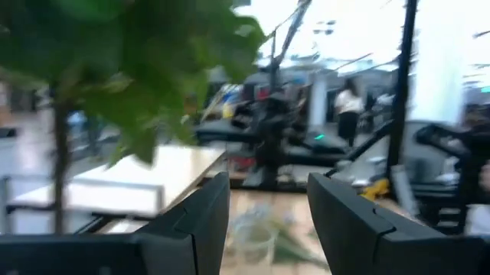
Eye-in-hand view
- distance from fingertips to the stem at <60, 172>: 12 cm
